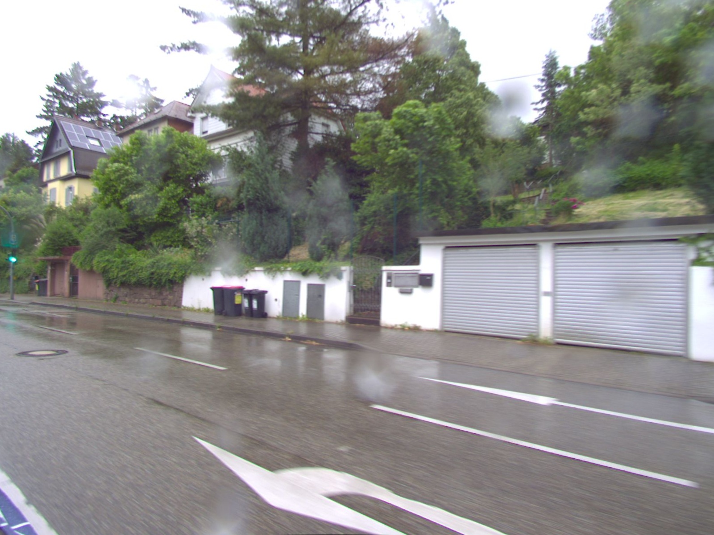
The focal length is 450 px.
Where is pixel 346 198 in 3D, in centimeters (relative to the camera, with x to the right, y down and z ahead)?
(-36, -218, 1444)

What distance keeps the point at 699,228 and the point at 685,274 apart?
842 mm

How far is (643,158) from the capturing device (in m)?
20.7

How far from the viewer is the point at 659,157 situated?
22.6 m

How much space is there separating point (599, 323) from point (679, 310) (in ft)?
4.45

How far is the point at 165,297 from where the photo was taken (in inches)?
749

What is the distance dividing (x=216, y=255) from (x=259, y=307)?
416cm

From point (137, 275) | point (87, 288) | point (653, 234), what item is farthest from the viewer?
point (87, 288)

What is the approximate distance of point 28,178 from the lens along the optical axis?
50326 mm

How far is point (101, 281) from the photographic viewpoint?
75.2 feet

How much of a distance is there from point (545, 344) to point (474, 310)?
182 centimetres

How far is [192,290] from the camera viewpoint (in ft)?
58.9

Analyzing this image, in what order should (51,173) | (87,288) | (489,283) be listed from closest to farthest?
(489,283)
(87,288)
(51,173)

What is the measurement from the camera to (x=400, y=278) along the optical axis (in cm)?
1231

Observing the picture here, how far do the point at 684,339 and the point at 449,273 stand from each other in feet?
16.0

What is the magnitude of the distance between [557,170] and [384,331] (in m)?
25.6

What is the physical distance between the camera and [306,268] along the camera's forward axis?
14.1 m

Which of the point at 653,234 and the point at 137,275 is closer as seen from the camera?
the point at 653,234

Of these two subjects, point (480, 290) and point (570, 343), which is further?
point (480, 290)

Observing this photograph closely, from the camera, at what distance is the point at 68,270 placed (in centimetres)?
2578

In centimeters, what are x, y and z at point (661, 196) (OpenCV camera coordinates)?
(1129, -258, 1711)

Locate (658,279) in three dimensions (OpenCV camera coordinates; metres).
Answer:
(5.77, 0.23, 8.80)

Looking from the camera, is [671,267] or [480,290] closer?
[671,267]
